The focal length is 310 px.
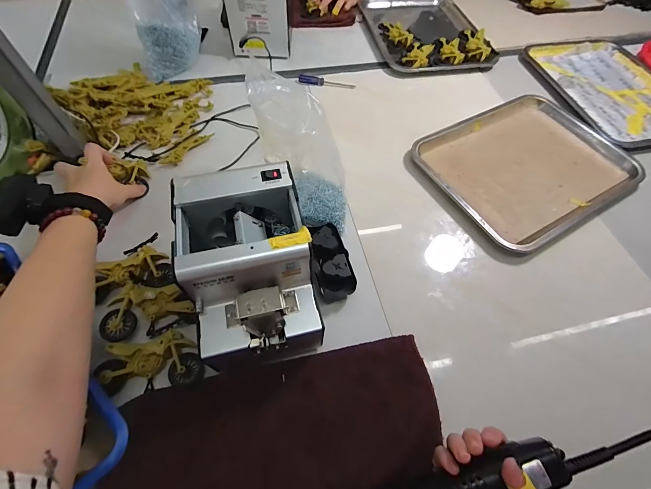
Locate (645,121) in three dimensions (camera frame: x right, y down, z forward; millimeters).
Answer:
(630, -242, 617)

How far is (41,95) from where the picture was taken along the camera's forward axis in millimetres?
432

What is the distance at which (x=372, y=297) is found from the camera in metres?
0.419

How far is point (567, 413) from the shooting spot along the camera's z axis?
509 mm

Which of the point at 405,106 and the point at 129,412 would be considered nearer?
the point at 129,412

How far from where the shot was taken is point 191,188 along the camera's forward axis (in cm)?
32.4

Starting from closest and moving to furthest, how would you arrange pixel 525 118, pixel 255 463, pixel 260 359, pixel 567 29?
pixel 255 463 → pixel 260 359 → pixel 525 118 → pixel 567 29

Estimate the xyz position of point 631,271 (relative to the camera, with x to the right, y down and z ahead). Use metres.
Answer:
(0.424, 0.037, 0.435)

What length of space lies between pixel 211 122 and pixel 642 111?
84.9 cm

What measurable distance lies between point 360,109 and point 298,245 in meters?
0.446

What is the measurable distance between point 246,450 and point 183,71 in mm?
690

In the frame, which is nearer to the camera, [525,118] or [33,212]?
[33,212]

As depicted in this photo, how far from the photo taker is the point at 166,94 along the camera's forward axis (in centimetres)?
59.8

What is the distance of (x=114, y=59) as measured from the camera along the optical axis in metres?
0.708

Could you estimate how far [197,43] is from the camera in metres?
0.636

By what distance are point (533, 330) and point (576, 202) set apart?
0.225 metres

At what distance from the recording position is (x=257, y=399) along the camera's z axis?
0.353 meters

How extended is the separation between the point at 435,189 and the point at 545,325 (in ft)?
0.961

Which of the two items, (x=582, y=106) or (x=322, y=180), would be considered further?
(x=582, y=106)

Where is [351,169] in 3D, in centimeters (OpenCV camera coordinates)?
(5.1, -14.7, 61.2)

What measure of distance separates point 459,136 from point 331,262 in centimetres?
36.2

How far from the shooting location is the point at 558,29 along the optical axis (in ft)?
2.662

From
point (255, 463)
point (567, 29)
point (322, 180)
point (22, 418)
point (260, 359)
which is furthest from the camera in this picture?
point (567, 29)
